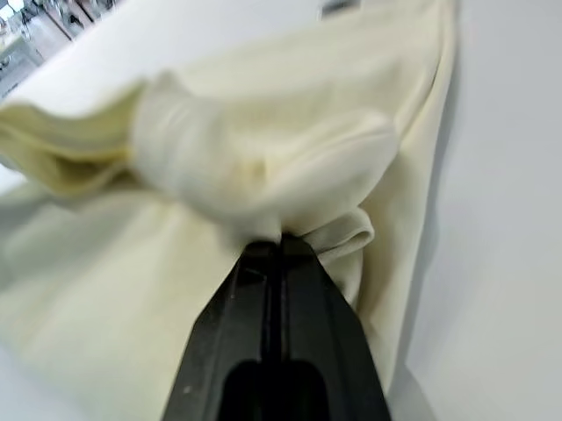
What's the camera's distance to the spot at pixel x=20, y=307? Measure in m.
0.147m
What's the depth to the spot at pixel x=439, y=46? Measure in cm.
13.3cm
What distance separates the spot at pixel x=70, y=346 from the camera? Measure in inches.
4.8in
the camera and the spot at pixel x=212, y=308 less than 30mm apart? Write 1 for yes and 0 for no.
0
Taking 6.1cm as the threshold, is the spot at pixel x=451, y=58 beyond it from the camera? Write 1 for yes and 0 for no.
1
